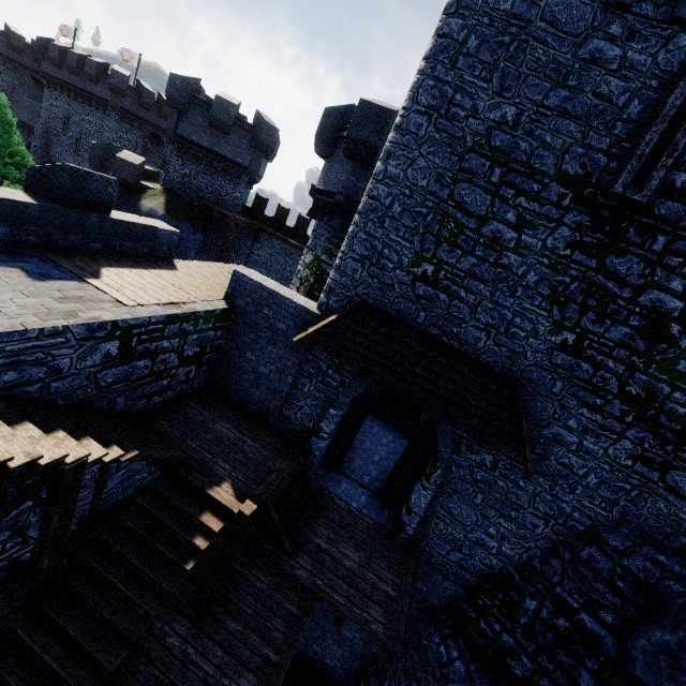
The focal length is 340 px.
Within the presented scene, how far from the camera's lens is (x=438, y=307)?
852cm

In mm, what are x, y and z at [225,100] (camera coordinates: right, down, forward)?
(-7394, -15295, 21609)

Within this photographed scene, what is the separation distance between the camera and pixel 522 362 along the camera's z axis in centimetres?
812

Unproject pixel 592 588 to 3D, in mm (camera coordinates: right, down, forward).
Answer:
(5759, 5684, 7926)

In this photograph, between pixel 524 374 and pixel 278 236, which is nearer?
pixel 524 374

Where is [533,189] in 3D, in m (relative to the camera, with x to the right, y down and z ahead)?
(4.16, -3.36, 7.50)

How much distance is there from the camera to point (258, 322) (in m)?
10.1

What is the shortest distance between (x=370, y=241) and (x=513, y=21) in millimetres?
5240

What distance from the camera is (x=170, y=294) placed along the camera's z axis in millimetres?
8906

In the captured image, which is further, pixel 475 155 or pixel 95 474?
pixel 95 474

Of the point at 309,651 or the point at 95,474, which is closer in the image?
the point at 95,474

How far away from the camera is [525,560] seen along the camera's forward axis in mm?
8867

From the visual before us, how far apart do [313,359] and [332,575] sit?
5.27 metres

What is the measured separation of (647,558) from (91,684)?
10.9m

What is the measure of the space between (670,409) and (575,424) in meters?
1.80

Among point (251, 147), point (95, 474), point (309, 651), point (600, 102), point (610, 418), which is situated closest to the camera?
point (600, 102)

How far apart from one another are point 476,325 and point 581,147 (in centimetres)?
419

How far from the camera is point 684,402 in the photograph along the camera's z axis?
286 inches

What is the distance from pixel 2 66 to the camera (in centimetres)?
3934

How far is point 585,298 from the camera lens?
7520 millimetres

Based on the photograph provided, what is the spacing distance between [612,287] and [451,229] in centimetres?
361

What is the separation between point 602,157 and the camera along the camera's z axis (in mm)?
7027

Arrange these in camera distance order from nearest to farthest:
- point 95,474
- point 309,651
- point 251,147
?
point 95,474
point 309,651
point 251,147
